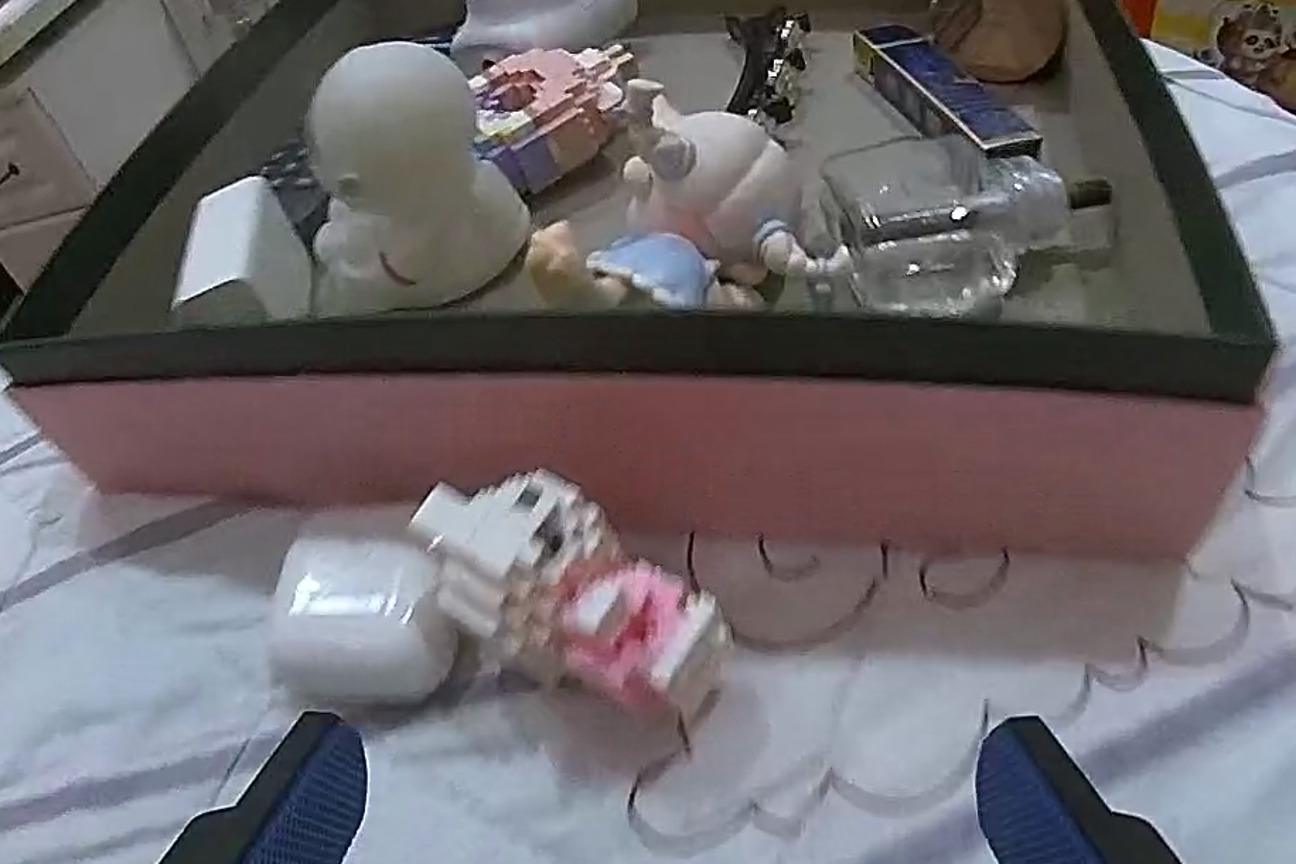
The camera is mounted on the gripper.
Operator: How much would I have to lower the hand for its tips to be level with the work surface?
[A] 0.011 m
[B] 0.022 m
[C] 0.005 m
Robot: B
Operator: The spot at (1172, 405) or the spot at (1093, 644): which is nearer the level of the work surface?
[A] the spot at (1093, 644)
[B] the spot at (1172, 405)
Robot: A
